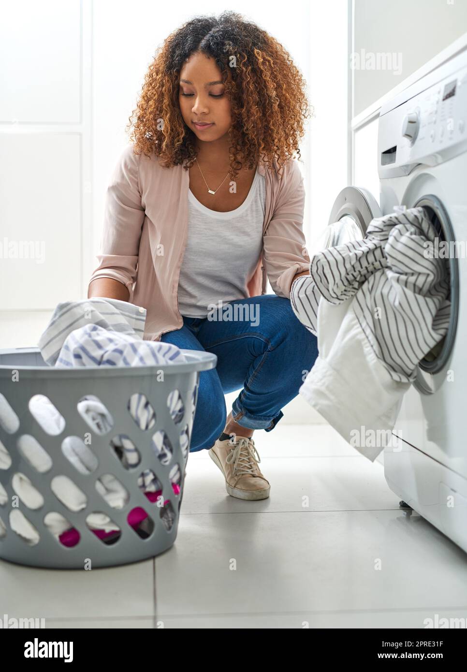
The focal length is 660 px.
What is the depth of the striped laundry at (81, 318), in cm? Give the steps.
Opposite edges: (38, 343), (145, 310)
Physical size: about 17.7 cm
Size in the image = sqrt((145 - 38)^2 + (343 - 310)^2) = 112 px
Distance from the camera = focal length * physical size / size in the image = 660 * 17.7 / 112 = 104.3 cm
